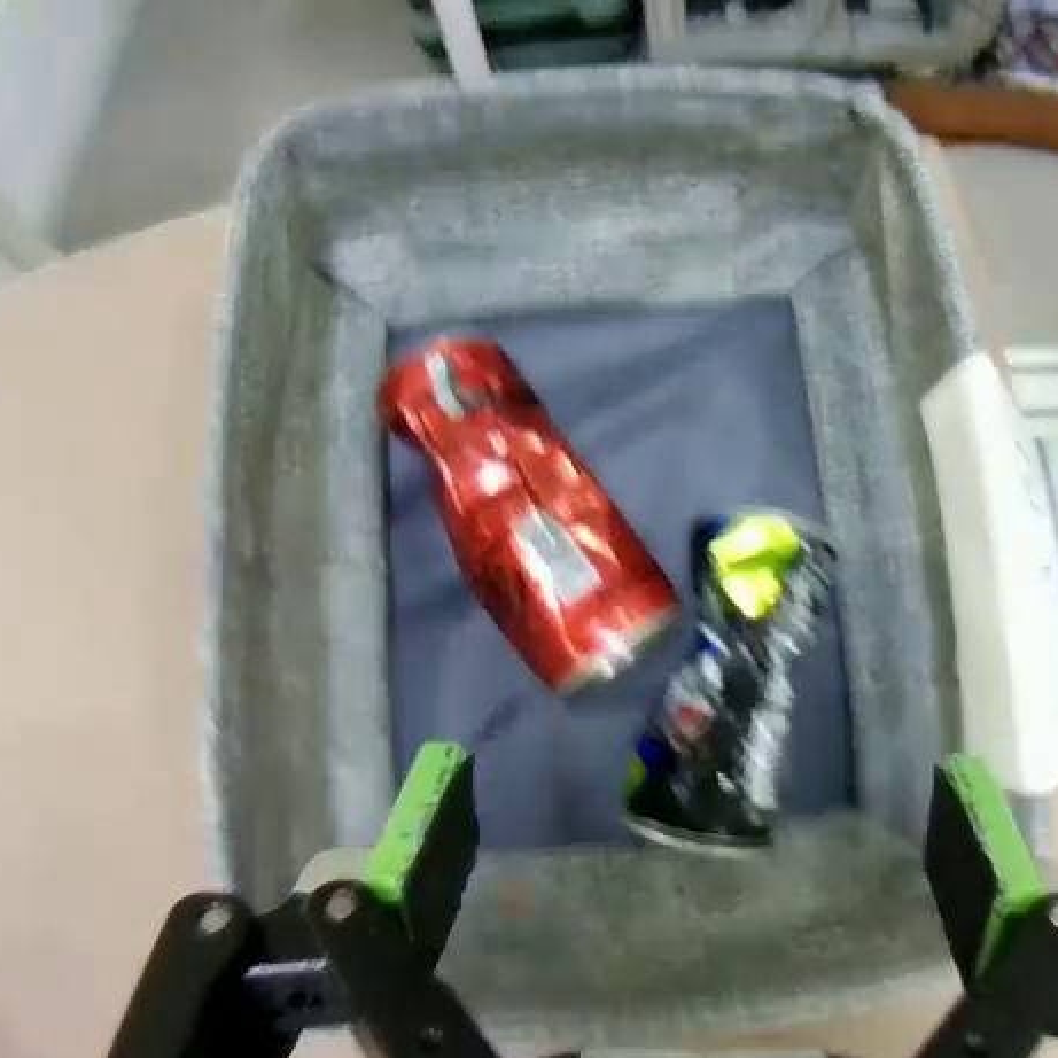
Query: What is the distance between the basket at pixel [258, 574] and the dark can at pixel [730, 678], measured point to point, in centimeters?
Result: My estimate is 14.5 cm.
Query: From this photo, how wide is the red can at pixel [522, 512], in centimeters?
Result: Something like 5.0 cm.
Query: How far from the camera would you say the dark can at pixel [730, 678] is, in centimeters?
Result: About 24.6 cm.
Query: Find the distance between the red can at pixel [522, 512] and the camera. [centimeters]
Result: 25.5 cm.
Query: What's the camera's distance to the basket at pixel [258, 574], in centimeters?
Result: The basket at pixel [258, 574] sits about 23.1 cm away.
